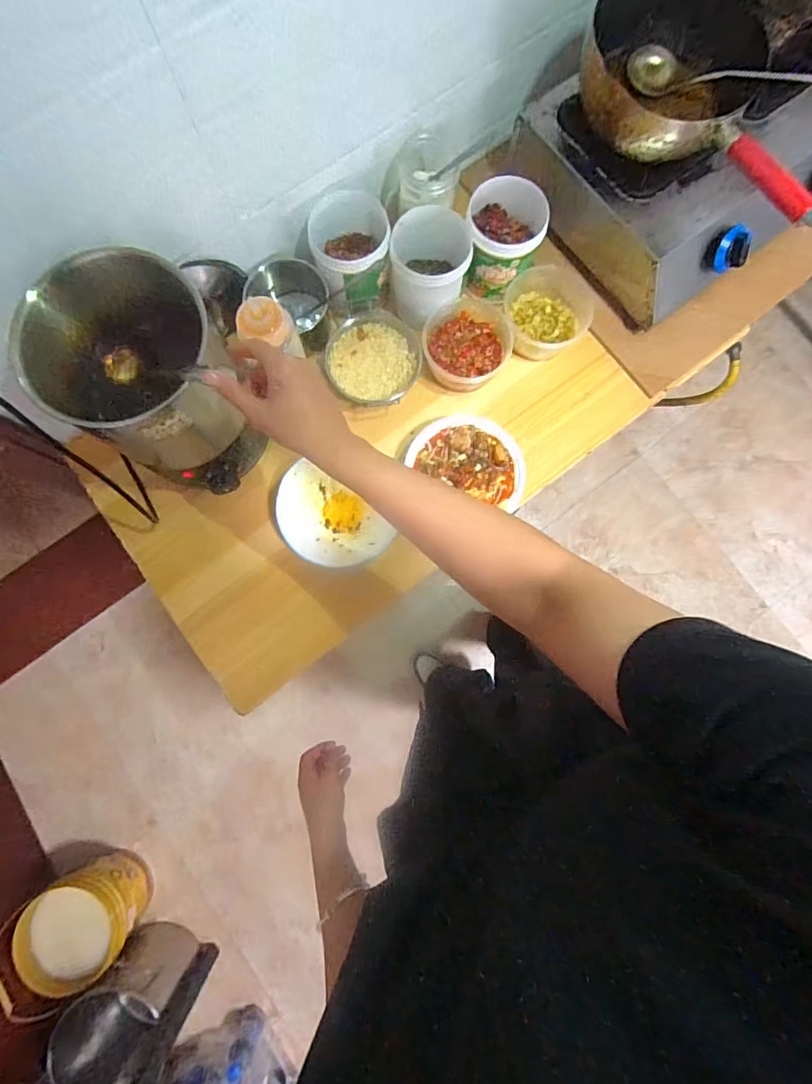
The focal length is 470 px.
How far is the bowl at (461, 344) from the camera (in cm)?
70.8
